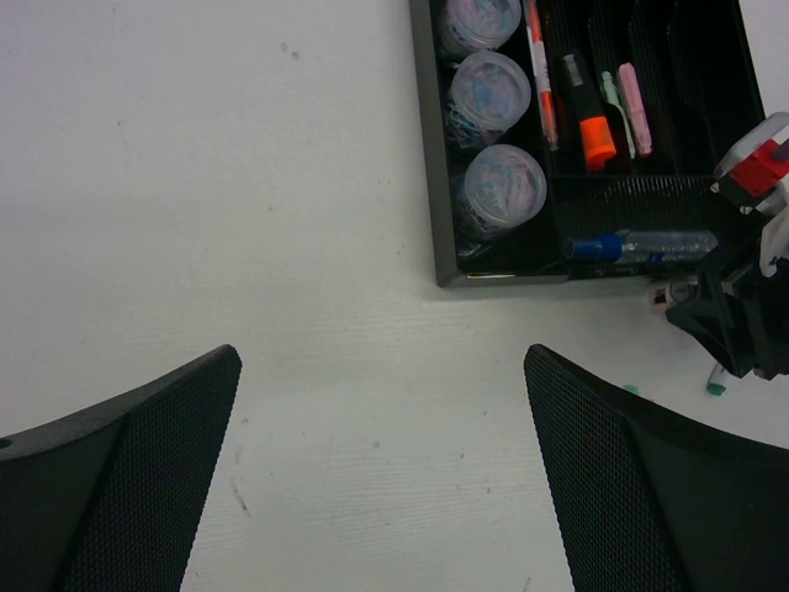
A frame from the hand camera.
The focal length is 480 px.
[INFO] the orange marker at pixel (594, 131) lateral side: right
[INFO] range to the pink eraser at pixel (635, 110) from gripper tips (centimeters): 39.1
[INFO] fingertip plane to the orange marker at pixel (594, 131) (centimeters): 27.9
